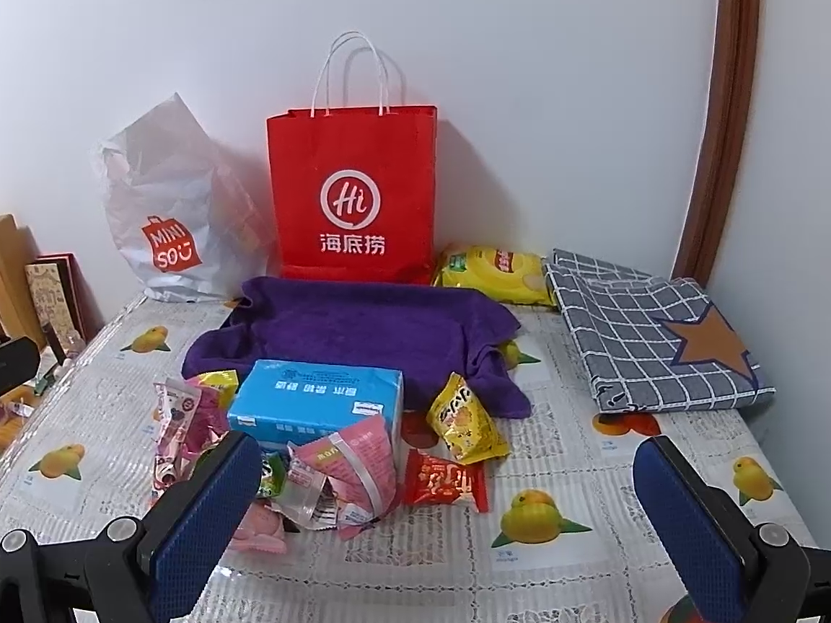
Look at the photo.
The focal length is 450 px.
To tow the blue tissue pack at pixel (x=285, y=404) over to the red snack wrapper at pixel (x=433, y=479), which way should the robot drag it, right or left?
Right.

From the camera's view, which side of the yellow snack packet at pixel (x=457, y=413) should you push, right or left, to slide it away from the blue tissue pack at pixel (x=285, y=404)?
Left.

